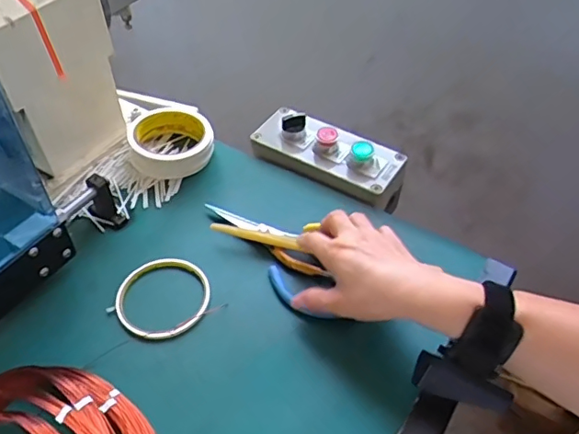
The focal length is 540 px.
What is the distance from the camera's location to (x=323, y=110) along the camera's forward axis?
1.513m

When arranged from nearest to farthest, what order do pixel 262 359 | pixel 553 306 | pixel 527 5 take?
pixel 553 306 < pixel 262 359 < pixel 527 5

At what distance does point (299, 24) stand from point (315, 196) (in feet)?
3.077

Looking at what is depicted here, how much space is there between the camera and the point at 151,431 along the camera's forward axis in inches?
16.61

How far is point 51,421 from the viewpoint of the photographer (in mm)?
401

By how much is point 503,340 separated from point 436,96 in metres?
0.935

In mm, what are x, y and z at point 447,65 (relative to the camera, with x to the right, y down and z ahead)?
(317, -304, 1085)

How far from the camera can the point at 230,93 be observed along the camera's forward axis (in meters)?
1.708

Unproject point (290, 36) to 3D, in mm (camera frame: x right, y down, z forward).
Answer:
(4, -486, 1453)

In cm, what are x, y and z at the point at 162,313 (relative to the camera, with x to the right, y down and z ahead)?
(-11.6, 8.8, 49.2)

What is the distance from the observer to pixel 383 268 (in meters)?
0.430

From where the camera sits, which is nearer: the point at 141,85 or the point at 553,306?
the point at 553,306

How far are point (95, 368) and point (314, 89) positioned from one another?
1183mm

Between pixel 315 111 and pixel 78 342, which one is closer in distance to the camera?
pixel 78 342

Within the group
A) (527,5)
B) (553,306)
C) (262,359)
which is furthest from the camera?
(527,5)

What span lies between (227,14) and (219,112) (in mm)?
345

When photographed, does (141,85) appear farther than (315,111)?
Yes

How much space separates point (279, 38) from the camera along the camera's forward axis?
1475 mm

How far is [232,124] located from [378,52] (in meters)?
0.686

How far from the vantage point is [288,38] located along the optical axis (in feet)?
4.785

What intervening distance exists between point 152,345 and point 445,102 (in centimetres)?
95.5

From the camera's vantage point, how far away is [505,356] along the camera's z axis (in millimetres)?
388

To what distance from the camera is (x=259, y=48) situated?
154.0cm
